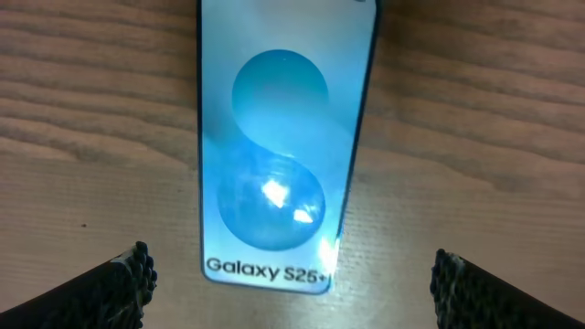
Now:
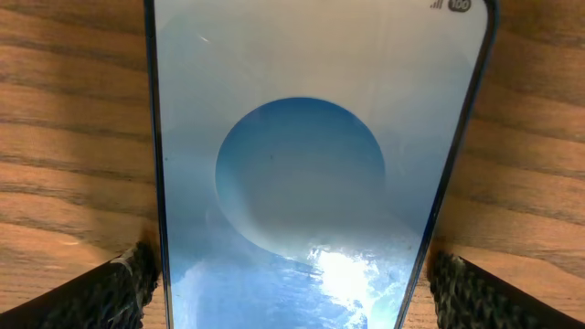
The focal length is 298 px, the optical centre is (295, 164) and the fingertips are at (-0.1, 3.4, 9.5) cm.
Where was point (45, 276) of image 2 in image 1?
[124, 173]
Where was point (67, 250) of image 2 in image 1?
[138, 154]
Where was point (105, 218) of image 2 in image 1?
[164, 131]
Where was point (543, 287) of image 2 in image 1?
[443, 183]
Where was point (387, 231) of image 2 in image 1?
[330, 133]
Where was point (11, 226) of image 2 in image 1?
[107, 137]
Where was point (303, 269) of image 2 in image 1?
[283, 161]
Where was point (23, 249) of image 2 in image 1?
[112, 153]
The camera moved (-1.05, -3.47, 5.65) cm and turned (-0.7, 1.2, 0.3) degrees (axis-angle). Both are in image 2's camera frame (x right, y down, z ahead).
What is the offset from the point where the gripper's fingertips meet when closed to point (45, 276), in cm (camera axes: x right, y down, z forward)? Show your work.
Match in image 1: (124, 173)
Lens distortion: small
Corrected for the turn = (124, 173) rotated by (0.7, -1.2, -0.3) degrees = (116, 170)
Disparity in y = 170 − 276 = -106 px
Pixels from centre = 170 − 164 = 6 px
Depth = (focal length × move down − pixels from centre × move ahead) ÷ disparity = (298 × (-3.47) − 6 × 5.65) ÷ (-106) = (-1034.06 − 33.9) ÷ (-106) = -1067.96 ÷ (-106) = 10.1 cm
Right of the camera = (x − centre x) × depth ÷ focal length = (45 − 295) × 10.1 ÷ 298 = -8.5 cm
Down from the camera = (y − centre y) × depth ÷ focal length = (276 − 164) × 10.1 ÷ 298 = 3.8 cm
From the fingertips = (right, down, depth) − fingertips = (-8.5, 3.8, 10.1) − (-0.1, 3.4, 9.5) = (-8.4, 0.4, 0.6) cm
Between the fingers? no
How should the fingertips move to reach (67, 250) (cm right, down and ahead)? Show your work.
Match in image 1: (138, 154)
Lens distortion: small
Corrected for the turn = (138, 154) rotated by (0.7, -1.2, -0.3) degrees = (130, 151)
Disparity in y = 151 − 250 = -99 px
Pixels from centre = 151 − 164 = -13 px
Depth = (focal length × move down − pixels from centre × move ahead) ÷ disparity = (298 × (-3.47) − (-13) × 5.65) ÷ (-99) = (-1034.06 − (-73.45)) ÷ (-99) = -960.61 ÷ (-99) = 9.7 cm
Right of the camera = (x − centre x) × depth ÷ focal length = (67 − 295) × 9.7 ÷ 298 = -7.4 cm
Down from the camera = (y − centre y) × depth ÷ focal length = (250 − 164) × 9.7 ÷ 298 = 2.8 cm
From the fingertips = (right, down, depth) − fingertips = (-7.4, 2.8, 9.7) − (-0.1, 3.4, 9.5) = (-7.3, -0.6, 0.2) cm
Between the fingers? no
